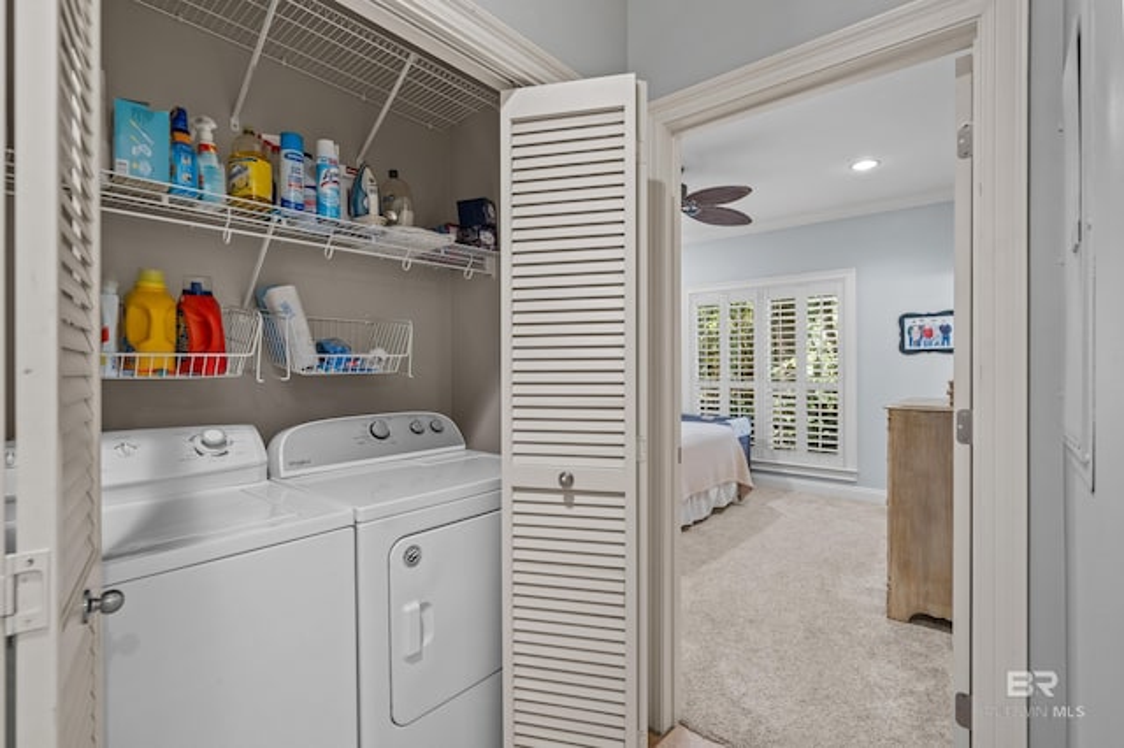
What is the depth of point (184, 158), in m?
1.35
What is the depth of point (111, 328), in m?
1.30
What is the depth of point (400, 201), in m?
1.83
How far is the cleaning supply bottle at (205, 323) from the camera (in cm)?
145.3
